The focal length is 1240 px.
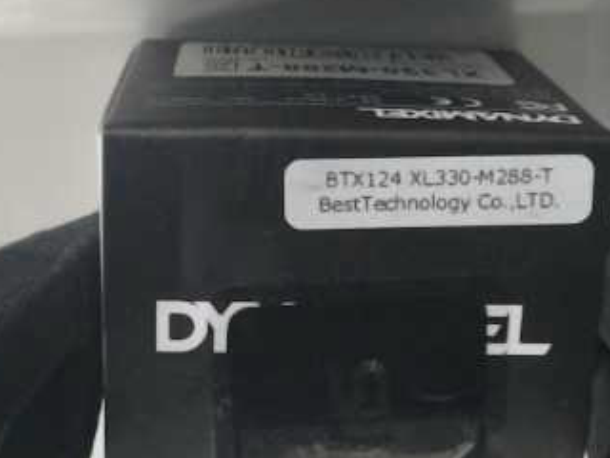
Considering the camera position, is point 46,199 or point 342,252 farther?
point 46,199

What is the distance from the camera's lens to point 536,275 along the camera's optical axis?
0.471 ft

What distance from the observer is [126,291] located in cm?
14.2

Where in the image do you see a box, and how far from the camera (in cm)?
(357, 260), 14.2 cm

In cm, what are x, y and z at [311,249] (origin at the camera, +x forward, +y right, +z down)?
(14.1, 0.1, 0.2)

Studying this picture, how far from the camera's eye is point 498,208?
5.56 inches

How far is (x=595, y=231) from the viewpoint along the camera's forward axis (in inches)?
5.61

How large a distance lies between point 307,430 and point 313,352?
0.033ft

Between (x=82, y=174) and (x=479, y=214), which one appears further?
(x=82, y=174)

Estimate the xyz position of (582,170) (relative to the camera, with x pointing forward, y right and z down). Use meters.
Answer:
(0.141, 0.031, -0.007)

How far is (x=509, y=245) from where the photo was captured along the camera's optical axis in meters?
0.14

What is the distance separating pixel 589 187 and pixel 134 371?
0.06 m

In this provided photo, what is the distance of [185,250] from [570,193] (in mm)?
44

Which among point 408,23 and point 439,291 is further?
point 408,23

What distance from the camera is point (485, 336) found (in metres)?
0.14

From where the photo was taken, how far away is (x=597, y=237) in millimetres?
143

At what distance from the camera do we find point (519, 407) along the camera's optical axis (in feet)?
0.49

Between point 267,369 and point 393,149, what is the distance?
30 millimetres
